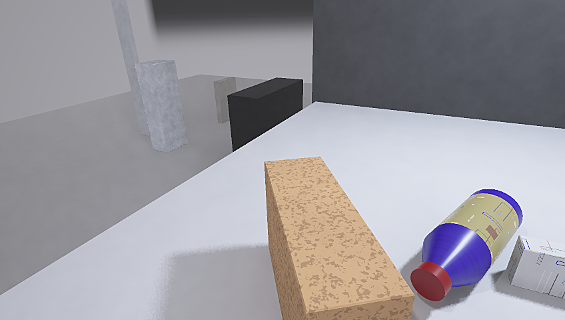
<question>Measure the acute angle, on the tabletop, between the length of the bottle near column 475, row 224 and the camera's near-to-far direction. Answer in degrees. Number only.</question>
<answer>49</answer>
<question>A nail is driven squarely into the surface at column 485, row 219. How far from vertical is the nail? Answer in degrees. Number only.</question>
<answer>17</answer>
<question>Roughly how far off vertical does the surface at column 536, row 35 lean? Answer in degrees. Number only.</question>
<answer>0</answer>
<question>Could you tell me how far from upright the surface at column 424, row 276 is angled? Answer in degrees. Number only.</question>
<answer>0</answer>
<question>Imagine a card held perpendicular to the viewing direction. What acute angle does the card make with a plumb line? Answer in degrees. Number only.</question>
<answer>25</answer>
